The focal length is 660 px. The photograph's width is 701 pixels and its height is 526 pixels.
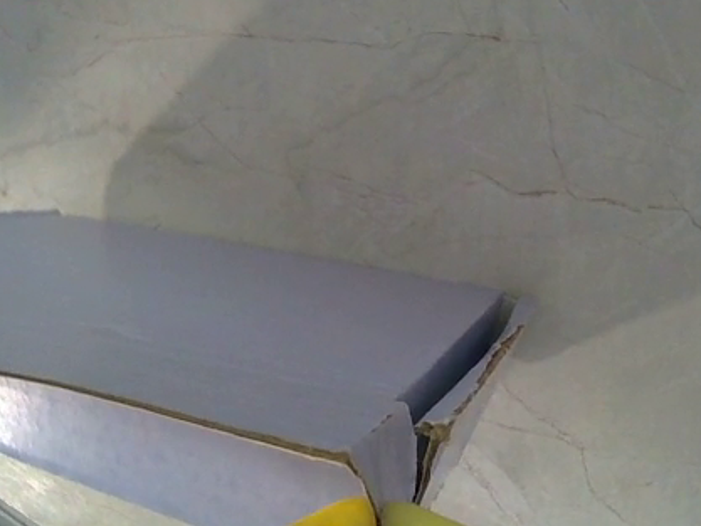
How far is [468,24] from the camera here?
228mm

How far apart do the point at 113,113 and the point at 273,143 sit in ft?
0.261

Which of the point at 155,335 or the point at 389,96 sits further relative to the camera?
the point at 389,96

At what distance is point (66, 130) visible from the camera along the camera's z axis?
0.984 feet

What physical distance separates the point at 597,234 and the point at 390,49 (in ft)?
0.320

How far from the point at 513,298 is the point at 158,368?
0.142 m

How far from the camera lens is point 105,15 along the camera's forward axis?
28.7 cm

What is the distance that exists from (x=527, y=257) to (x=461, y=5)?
8.9cm

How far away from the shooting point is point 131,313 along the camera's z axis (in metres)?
0.154

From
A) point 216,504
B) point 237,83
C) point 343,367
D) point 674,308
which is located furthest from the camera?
point 237,83

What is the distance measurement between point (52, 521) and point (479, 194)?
261 millimetres

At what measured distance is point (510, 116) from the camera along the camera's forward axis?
0.225m

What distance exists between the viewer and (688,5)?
202 millimetres

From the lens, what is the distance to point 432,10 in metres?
0.232

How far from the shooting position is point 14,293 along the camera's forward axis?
6.33 inches

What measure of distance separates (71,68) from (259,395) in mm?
240

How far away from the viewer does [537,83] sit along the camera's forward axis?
221 millimetres

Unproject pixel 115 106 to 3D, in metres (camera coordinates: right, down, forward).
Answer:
(-0.101, -0.067, 0.288)

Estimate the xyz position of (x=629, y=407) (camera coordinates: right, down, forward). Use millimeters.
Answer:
(93, 48, 216)

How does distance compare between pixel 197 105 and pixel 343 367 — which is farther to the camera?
pixel 197 105

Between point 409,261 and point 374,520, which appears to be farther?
point 409,261

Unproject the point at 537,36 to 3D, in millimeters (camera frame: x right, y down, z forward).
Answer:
(62, -75, 220)

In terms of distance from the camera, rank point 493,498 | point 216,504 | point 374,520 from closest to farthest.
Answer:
point 374,520 → point 216,504 → point 493,498
